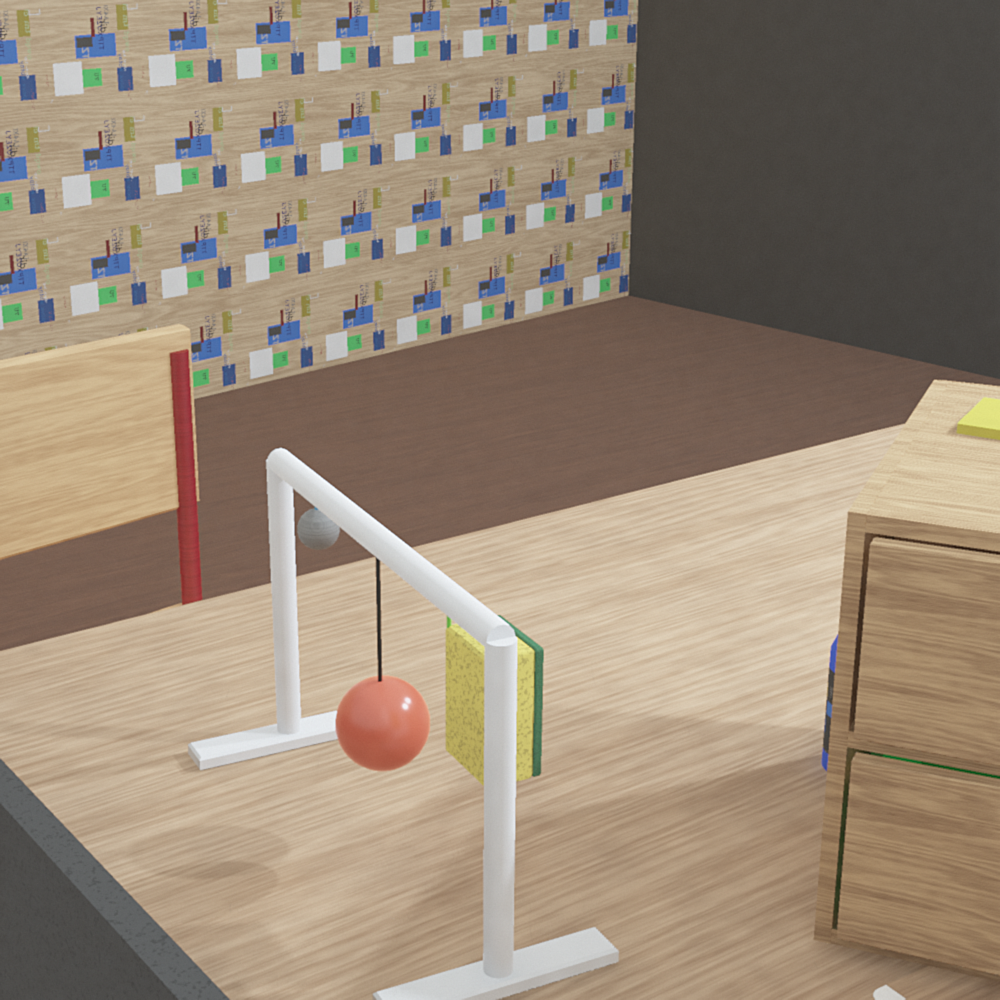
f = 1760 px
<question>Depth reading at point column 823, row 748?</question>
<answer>about 1.38 m</answer>
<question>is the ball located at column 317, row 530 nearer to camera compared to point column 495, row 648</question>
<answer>no</answer>
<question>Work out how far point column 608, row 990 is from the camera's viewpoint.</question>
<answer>about 1.11 m</answer>
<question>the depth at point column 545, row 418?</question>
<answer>about 4.78 m</answer>
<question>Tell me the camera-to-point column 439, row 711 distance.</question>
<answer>about 1.47 m</answer>
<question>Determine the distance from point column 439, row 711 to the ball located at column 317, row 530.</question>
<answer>about 0.27 m</answer>
